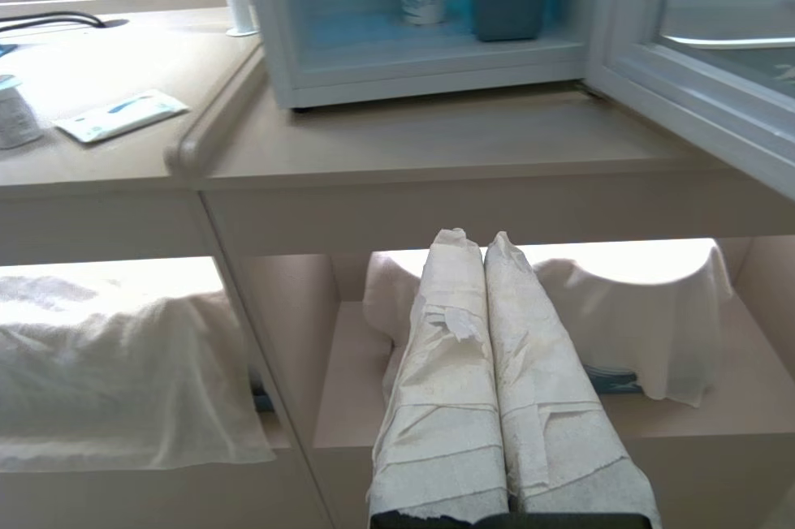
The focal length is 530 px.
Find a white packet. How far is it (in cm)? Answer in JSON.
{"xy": [103, 122], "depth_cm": 59.5}
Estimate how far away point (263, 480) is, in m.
0.901
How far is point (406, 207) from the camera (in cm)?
53.1
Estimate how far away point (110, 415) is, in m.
0.859
